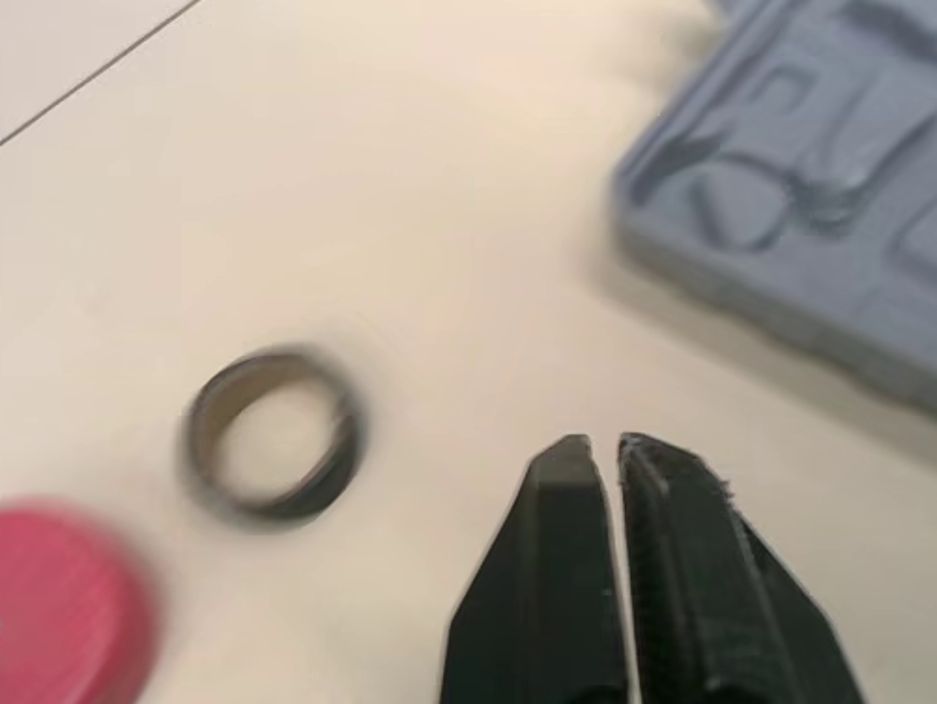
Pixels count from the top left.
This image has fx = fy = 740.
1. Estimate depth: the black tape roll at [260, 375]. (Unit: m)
0.183 meters.
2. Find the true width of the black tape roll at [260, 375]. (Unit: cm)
About 4.3 centimeters.
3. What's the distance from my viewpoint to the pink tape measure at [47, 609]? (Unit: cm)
That's 14.7 centimeters.
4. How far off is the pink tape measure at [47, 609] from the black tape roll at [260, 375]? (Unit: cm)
The distance is about 6.7 centimeters.
